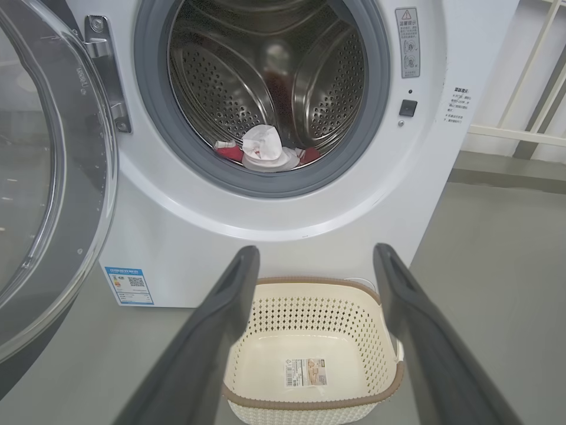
Operator: Find the distance between the washing machine @ (174, 236) and the spot at (167, 121). Report lengths in centimetres. Tell me briefly.
Robot: Approximately 19.7 cm.
Operator: Find the distance between the spot at (115, 93) and the spot at (53, 160). Report lengths in centimetres. Tell me briefly.
Robot: Approximately 14.0 cm.
Operator: Find the distance between the spot at (452, 206) and the spot at (531, 133). Report lengths in centimetres. Tell me briefly.
Robot: Approximately 67.3 cm.
Operator: Find the distance between the spot at (516, 125) and the spot at (50, 368). Report lengths in centimetres. Tell me briefly.
Robot: Approximately 195.1 cm.
Operator: For the washing machine @ (174, 236) and the spot at (167, 121), whose distance to the camera is larger? Tell me briefly.
Robot: Probably the washing machine @ (174, 236).
